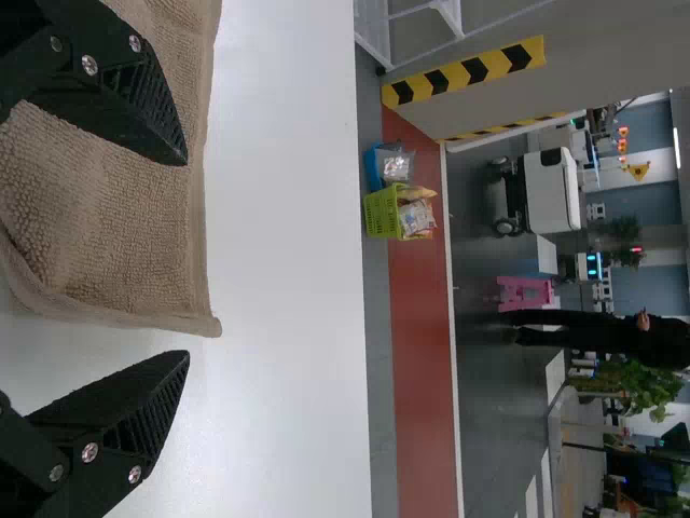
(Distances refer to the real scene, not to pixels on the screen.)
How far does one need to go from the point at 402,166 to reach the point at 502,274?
2521mm

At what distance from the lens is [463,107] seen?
230.9cm

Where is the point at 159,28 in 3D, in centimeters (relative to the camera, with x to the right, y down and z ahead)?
(-10.6, -12.7, 23.5)

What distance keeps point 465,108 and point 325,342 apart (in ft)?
7.428

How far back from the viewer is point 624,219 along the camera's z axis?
37.748 feet

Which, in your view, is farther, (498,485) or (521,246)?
(521,246)

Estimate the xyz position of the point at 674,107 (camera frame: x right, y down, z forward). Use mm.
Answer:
(7661, -3531, 9941)

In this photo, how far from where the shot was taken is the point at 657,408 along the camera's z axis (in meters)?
7.024

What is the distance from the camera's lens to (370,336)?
197.0 cm

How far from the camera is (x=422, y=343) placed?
2454mm

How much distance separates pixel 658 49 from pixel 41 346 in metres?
2.372

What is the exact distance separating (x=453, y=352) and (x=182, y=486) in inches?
110.52

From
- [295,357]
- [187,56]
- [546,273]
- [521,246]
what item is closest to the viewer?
[187,56]

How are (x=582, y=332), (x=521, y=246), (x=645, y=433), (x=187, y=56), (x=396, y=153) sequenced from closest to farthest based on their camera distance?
1. (x=187, y=56)
2. (x=396, y=153)
3. (x=582, y=332)
4. (x=521, y=246)
5. (x=645, y=433)

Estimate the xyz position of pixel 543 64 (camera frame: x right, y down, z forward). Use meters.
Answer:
(0.856, -0.851, 1.861)

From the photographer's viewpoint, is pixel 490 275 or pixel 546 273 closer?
pixel 490 275

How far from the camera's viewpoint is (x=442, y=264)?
9.251 feet

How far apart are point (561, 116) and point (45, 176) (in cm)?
278.7

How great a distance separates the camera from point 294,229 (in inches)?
12.88

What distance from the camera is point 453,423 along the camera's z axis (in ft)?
9.107

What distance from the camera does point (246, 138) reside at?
29.2cm

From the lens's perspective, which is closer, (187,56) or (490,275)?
(187,56)

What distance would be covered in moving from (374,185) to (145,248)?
6.154ft
